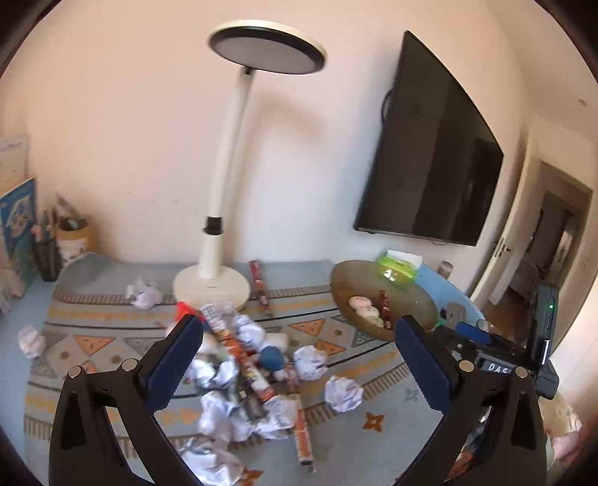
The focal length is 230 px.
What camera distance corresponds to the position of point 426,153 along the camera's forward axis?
50.6cm

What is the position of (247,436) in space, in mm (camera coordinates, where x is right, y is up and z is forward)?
(-55, -211, 193)

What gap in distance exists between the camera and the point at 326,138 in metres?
0.49

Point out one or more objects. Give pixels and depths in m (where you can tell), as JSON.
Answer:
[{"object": "amber glass bowl", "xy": [340, 280]}, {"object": "red snack box", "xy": [385, 308], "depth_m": 0.478}, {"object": "white desk lamp", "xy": [212, 280], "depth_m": 0.438}]

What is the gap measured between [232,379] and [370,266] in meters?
0.45

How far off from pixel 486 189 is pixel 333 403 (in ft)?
3.55

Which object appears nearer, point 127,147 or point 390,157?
point 127,147

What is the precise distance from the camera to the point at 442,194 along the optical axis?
24.10 inches

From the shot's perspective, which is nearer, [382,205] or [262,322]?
[262,322]

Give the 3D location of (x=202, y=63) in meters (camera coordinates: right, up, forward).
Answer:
(-0.177, 0.352, 0.301)

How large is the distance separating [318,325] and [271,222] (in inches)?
10.20

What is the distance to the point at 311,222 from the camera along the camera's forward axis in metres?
0.58

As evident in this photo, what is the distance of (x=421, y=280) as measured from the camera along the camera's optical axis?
0.68 m

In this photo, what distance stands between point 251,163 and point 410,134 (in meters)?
0.38

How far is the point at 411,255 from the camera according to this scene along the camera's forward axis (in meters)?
0.64

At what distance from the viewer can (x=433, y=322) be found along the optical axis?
1.315 ft

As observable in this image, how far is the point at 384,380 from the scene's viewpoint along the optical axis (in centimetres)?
32.6

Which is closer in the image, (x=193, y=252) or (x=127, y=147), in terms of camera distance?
(x=127, y=147)
